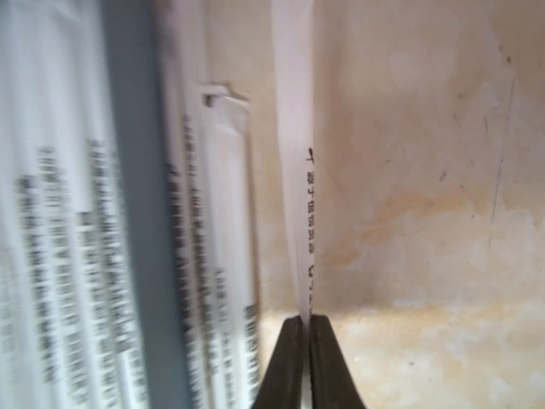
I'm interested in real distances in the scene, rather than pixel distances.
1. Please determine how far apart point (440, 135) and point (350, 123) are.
39 mm
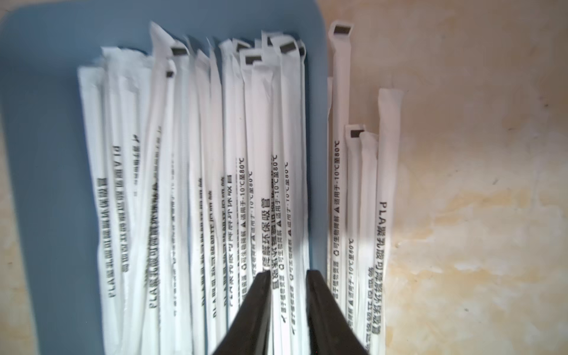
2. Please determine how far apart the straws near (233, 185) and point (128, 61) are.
101 mm
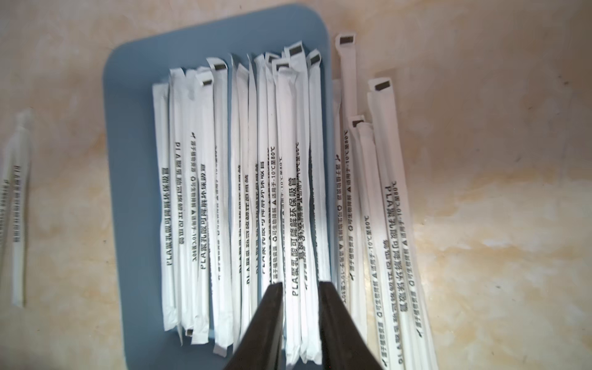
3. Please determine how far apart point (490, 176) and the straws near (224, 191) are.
205 mm
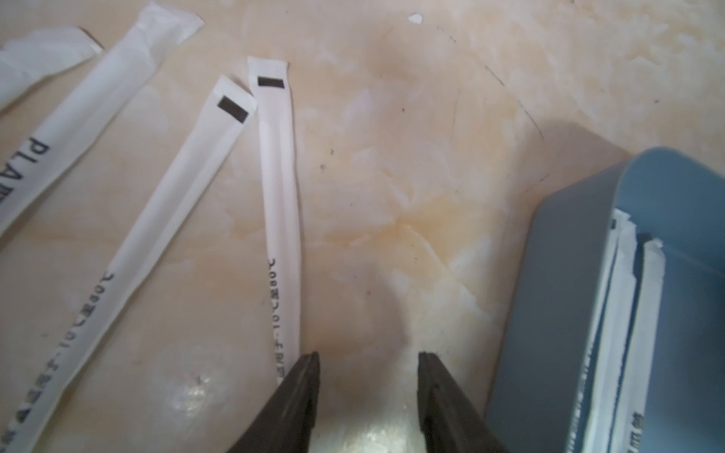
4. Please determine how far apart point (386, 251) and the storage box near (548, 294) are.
65 mm
